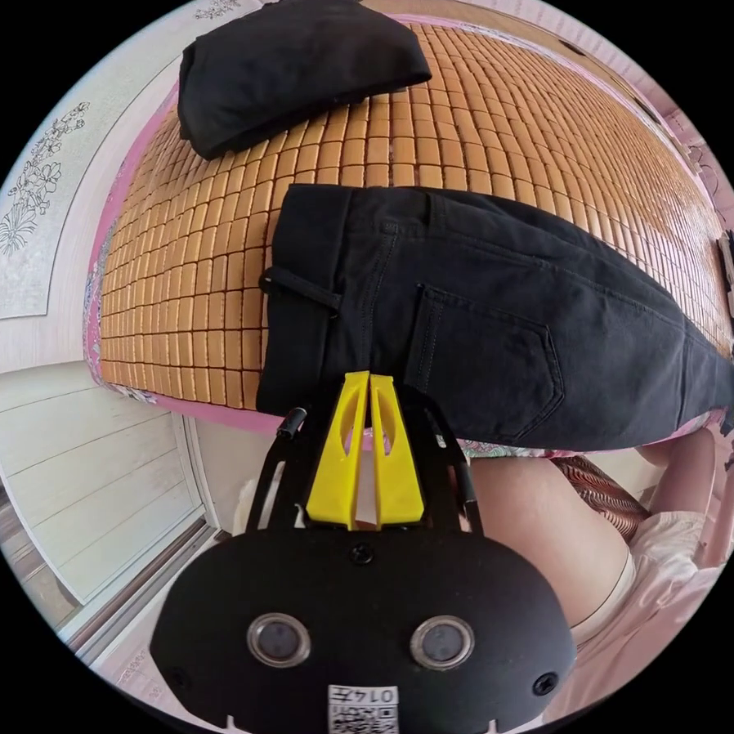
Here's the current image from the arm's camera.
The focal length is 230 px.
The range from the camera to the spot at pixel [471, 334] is 14 centimeters.
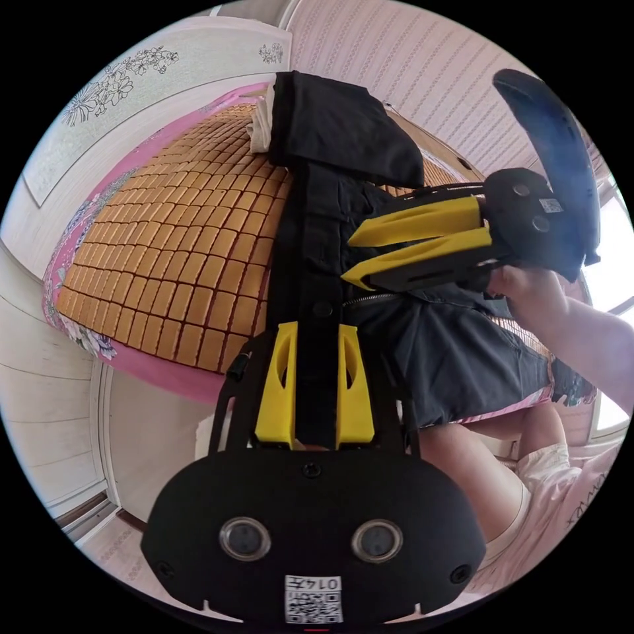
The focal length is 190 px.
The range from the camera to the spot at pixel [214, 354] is 15 centimeters.
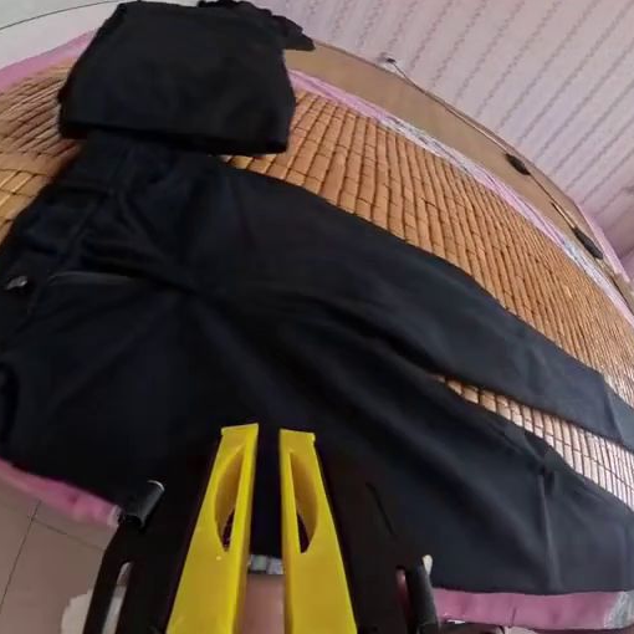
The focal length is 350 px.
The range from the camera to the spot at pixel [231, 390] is 21 centimeters.
